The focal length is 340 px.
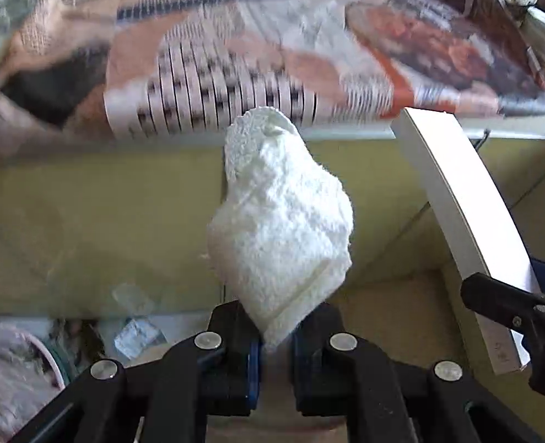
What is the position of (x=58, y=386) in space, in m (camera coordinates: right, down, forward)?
(-0.478, 0.384, 0.587)

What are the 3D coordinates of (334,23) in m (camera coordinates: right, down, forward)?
(0.063, -0.200, 0.298)

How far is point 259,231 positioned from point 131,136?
0.187 meters

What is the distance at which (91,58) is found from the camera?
223 mm

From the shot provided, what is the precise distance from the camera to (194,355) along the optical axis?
0.073 meters

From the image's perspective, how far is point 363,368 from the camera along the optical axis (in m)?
0.068

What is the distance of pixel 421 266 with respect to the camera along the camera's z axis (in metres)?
0.890

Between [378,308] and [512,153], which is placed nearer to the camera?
[512,153]

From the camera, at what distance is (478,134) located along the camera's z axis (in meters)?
0.369

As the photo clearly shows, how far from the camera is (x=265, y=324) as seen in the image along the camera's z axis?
0.286ft

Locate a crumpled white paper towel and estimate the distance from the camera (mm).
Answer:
(281, 233), 92 mm

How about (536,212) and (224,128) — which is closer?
(224,128)

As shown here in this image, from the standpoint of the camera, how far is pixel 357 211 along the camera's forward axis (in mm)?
485

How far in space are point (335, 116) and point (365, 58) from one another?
0.228 feet

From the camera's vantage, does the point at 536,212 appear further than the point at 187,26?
Yes

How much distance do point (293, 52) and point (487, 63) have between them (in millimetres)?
267

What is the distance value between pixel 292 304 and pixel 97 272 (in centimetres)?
51.3

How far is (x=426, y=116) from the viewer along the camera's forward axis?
17.8 cm
